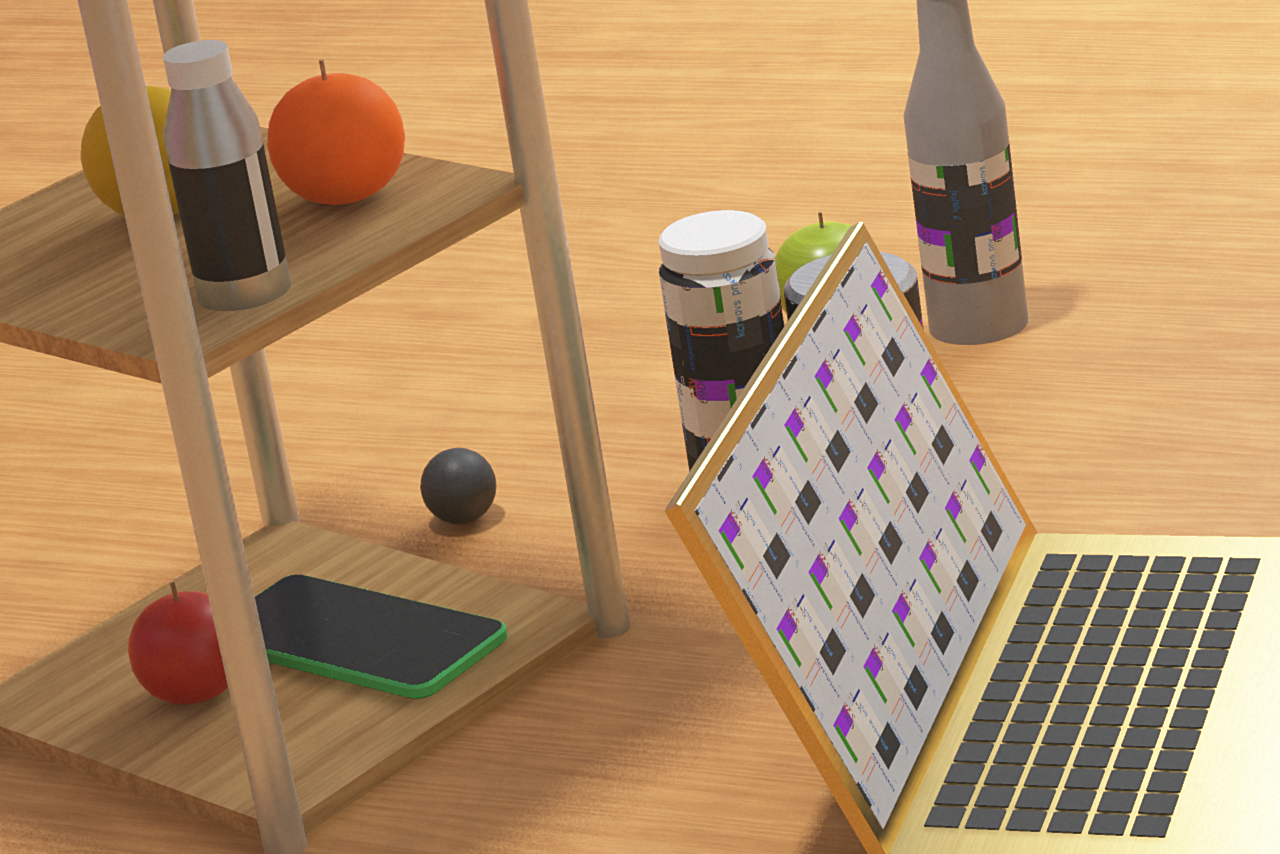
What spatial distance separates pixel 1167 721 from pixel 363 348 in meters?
0.740

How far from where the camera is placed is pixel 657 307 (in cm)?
227.1

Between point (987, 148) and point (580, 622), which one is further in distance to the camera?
point (987, 148)

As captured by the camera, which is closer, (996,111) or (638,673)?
(638,673)

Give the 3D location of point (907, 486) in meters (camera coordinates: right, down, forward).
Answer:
(0.132, 0.029, 1.781)

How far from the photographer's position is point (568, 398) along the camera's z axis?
1825 mm

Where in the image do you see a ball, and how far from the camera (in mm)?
(458, 485), 2004 mm

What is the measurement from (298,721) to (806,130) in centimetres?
83.0

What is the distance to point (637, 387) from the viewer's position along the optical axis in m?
2.165

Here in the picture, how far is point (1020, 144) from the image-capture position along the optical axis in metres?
2.435

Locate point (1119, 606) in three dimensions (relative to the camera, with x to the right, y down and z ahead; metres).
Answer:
(0.240, 0.090, 1.807)

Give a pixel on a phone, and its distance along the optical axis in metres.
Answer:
[371,636], 1.880 metres

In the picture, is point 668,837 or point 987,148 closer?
point 668,837

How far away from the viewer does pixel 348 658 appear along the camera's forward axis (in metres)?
1.862

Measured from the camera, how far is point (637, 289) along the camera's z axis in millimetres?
2302

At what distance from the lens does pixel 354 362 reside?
2.261 meters

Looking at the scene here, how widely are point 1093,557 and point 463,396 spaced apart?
0.483 meters

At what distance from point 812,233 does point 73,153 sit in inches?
29.32

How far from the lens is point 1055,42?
2.607 metres
